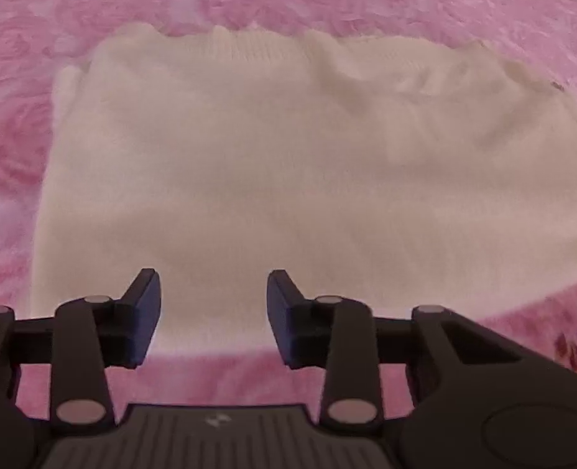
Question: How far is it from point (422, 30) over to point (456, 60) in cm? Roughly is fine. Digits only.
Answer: 11

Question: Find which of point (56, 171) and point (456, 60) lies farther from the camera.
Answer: point (456, 60)

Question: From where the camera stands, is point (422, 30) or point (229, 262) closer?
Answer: point (229, 262)

